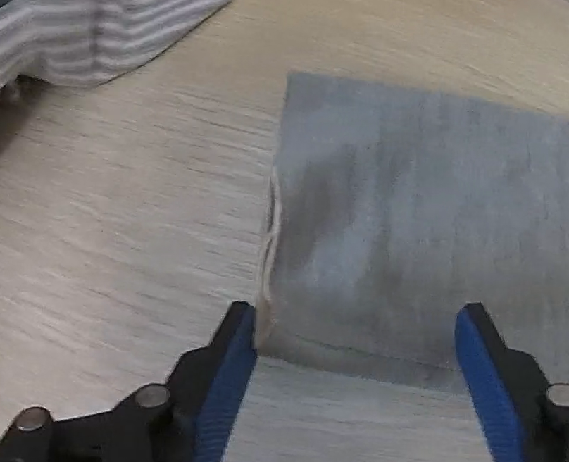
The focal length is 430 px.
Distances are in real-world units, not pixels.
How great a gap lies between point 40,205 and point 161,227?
0.210 ft

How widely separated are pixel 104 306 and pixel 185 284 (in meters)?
0.037

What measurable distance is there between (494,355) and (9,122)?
234mm

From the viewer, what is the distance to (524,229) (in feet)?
0.546

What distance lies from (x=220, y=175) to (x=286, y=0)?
106 millimetres

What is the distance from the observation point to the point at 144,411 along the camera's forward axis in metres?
0.078

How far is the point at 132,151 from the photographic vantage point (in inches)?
7.30

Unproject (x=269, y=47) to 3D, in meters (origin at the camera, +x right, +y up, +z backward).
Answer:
(-0.010, 0.089, -0.201)

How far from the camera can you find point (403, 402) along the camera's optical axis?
150 mm

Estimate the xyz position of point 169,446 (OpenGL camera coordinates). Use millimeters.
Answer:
(-23, -40, -73)

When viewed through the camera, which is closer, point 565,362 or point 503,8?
point 565,362

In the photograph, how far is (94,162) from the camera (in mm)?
185

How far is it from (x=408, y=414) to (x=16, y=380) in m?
0.167

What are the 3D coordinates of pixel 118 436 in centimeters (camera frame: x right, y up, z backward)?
(-3.2, -3.8, -7.1)

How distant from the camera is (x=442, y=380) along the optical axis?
151 mm

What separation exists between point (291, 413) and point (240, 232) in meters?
0.073

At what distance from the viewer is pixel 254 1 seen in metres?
0.209

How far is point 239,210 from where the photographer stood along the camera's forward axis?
0.178 m

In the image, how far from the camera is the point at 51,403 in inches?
6.14
